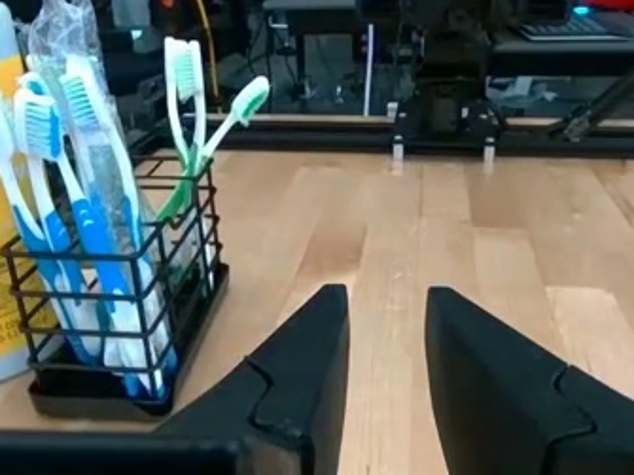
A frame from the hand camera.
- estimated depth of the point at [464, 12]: 0.516 metres
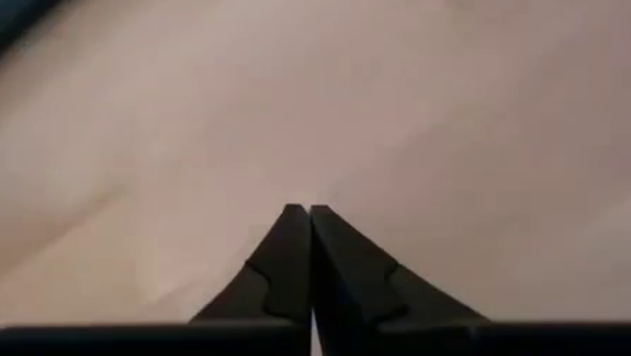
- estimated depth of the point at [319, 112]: 0.170 metres
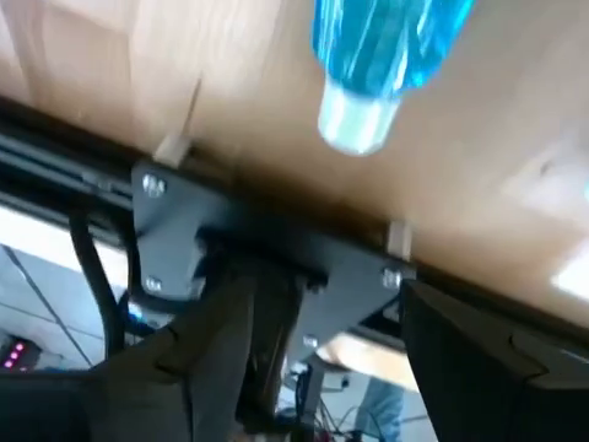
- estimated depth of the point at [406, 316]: 0.099 metres
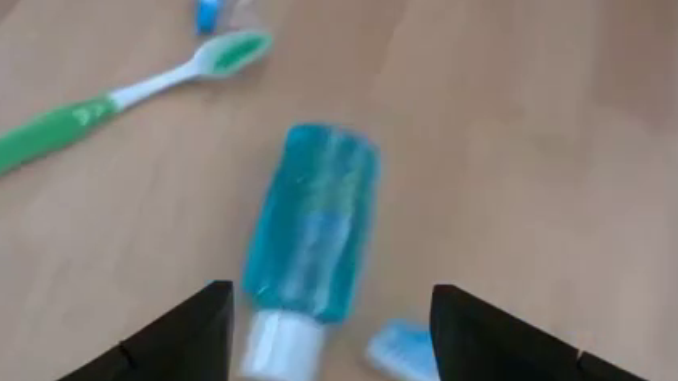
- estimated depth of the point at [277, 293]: 0.154 metres
